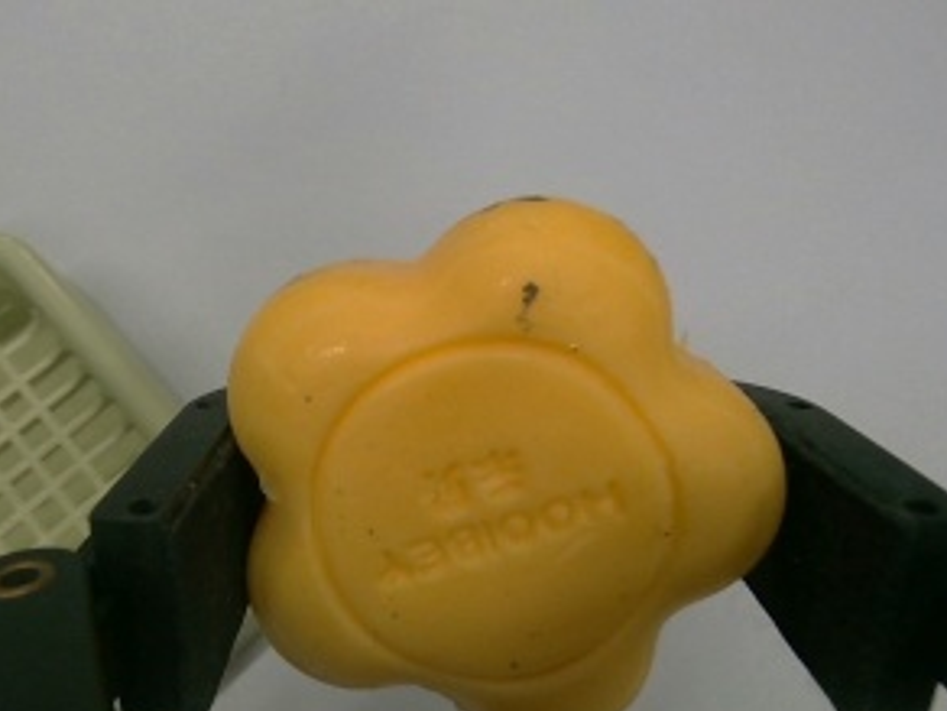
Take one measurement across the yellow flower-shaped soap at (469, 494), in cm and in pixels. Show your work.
Actual size ≈ 5.7 cm
Edge pixels: (250, 575), (740, 396)
Size in pixels = √((740 − 250)² + (575 − 396)²) = 522 px
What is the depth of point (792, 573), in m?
0.081
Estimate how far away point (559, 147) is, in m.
0.217
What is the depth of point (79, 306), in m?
0.168
